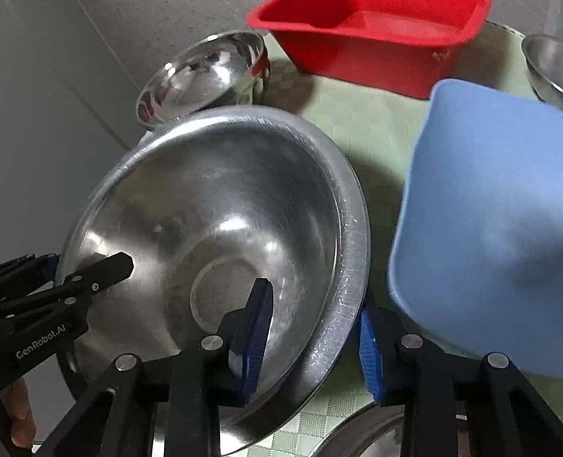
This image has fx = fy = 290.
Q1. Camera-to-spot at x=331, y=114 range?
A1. The spot at x=331, y=114 sits about 0.229 m away.

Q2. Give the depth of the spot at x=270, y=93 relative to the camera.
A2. I'd estimate 0.265 m.

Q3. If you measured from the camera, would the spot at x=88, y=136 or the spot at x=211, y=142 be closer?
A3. The spot at x=211, y=142 is closer to the camera.

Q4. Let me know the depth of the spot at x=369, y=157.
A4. The spot at x=369, y=157 sits about 0.199 m away.

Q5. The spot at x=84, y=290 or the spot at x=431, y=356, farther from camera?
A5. The spot at x=84, y=290 is more distant.

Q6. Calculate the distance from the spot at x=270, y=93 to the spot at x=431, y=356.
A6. I get 0.265 m.

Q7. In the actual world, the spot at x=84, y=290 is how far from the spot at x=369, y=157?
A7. Around 0.216 m, point to point.

